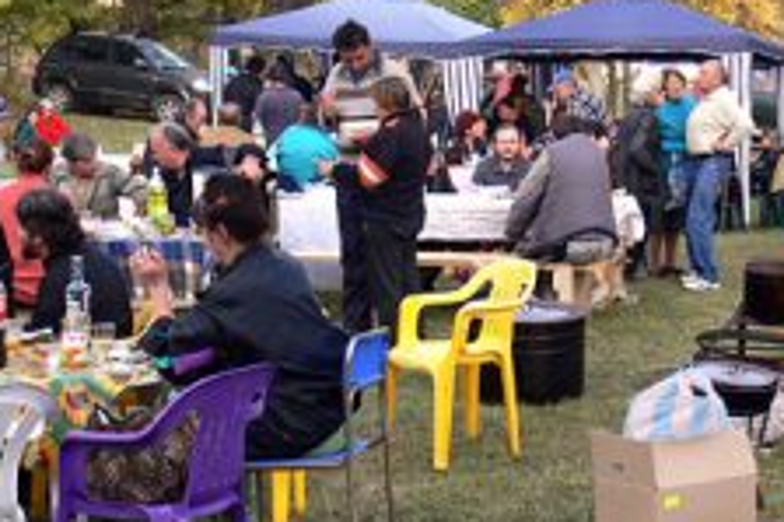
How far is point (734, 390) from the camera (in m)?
6.695
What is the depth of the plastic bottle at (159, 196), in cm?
975.0
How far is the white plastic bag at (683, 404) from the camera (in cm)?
567.6
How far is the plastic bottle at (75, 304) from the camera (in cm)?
526.6
